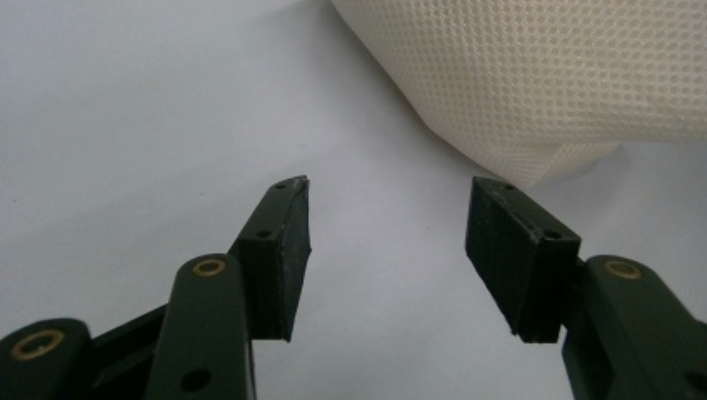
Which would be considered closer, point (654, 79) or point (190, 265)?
point (190, 265)

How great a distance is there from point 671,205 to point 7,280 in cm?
39.3

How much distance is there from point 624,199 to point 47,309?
0.34 m

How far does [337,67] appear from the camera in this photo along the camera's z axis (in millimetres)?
220

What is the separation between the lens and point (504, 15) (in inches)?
6.44

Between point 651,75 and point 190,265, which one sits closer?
point 190,265

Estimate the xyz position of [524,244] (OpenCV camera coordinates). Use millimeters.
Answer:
(37, 10, 79)

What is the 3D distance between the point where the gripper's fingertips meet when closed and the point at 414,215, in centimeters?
9.1

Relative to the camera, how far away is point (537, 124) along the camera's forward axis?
175 millimetres

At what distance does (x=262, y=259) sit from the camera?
0.248 ft

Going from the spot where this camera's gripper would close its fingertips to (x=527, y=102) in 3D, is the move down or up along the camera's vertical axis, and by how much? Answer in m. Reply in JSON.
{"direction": "up", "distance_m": 0.049}

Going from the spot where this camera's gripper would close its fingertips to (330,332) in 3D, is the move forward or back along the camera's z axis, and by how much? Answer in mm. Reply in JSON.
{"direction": "forward", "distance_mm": 53}

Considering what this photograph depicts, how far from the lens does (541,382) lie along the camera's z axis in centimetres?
19.0

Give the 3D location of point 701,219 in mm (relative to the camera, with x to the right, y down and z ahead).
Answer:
(265, 14, 274)

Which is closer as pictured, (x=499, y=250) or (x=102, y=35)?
(x=499, y=250)

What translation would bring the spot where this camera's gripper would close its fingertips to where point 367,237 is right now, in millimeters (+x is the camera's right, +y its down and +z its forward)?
(-3, 17, 75)

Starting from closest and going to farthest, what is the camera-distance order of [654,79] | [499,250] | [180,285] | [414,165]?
[180,285]
[499,250]
[654,79]
[414,165]

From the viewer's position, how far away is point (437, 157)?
21.9cm

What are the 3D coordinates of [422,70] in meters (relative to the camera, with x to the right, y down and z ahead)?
(0.036, -0.069, 0.191)

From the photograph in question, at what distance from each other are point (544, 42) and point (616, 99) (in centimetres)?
4.1

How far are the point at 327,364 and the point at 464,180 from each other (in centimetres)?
12.9

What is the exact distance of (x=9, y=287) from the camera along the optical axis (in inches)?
5.27

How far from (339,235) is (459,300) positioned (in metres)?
0.07

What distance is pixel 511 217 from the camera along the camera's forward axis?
0.09 metres

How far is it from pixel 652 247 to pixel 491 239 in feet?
0.77

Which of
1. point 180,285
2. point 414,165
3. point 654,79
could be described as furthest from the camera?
point 414,165

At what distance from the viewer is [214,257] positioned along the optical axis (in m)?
0.07
